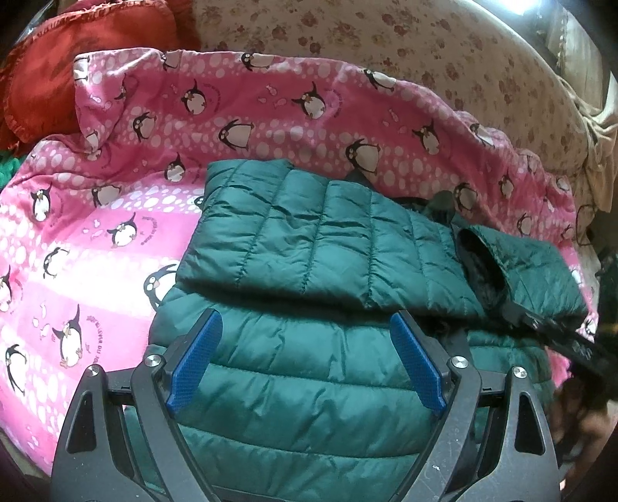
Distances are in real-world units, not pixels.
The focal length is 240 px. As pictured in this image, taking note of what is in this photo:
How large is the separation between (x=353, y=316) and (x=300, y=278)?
0.049 meters

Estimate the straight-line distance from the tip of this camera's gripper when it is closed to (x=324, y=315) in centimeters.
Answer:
3.9

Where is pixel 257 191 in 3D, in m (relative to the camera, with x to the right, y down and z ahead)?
(-0.044, -0.057, 0.211)

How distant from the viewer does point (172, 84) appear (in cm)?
26.6

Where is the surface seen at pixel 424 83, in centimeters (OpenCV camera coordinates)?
(19.5, -27.9, 28.2)

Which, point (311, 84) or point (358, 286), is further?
point (311, 84)

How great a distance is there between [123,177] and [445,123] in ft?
1.646

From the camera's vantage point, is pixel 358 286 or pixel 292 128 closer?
pixel 358 286

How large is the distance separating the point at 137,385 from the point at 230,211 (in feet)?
0.507

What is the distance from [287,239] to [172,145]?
0.916 ft

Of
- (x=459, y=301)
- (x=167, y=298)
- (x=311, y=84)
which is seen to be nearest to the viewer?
(x=167, y=298)

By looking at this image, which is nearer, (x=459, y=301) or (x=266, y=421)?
(x=266, y=421)

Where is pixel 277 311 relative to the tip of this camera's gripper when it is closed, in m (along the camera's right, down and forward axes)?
(-0.019, 0.005, 0.030)

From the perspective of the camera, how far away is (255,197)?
20.6 cm

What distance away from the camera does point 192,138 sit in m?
0.305

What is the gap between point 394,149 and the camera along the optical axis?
314mm

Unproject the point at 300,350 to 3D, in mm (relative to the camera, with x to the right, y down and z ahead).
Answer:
(-4, 61, 143)

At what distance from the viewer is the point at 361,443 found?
10.5cm

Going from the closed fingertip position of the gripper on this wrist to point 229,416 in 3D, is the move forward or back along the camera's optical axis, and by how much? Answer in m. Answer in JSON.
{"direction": "back", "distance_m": 0.022}

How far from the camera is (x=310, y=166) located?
0.331 m

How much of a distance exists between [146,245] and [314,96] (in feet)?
0.979

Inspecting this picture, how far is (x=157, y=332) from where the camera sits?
0.426 ft

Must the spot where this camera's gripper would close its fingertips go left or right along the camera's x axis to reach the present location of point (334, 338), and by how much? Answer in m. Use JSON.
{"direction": "right", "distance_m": 0.020}

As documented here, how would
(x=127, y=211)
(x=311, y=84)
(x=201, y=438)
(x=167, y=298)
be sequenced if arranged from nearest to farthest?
(x=201, y=438), (x=167, y=298), (x=127, y=211), (x=311, y=84)

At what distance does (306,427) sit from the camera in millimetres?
111

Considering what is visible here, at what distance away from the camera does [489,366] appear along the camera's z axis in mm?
152

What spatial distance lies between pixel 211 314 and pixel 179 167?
0.984 feet
